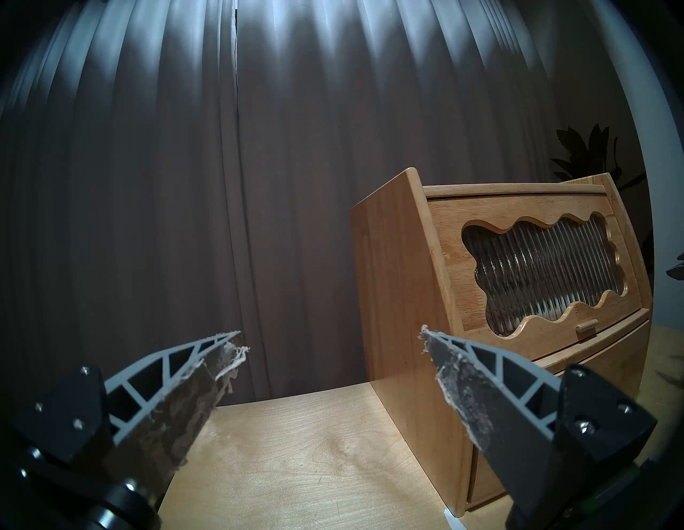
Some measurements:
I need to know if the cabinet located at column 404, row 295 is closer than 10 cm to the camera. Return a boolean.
False
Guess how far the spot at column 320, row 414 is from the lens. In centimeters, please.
About 46.8 cm
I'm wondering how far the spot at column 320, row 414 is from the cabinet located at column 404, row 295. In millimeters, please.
About 304 mm
